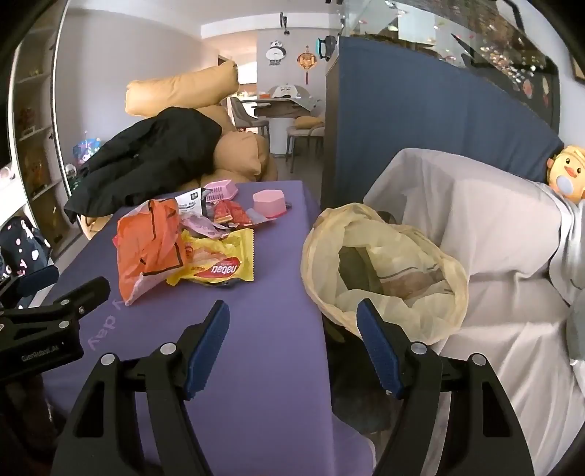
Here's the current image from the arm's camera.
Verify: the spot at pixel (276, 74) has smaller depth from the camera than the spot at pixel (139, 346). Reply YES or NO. NO.
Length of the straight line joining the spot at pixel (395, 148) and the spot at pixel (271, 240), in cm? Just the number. 39.3
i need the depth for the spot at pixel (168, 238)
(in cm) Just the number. 26.0
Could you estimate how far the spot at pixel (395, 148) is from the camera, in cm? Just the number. 48.3
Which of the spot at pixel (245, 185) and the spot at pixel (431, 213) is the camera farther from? spot at pixel (245, 185)
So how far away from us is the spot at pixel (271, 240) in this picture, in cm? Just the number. 34.9
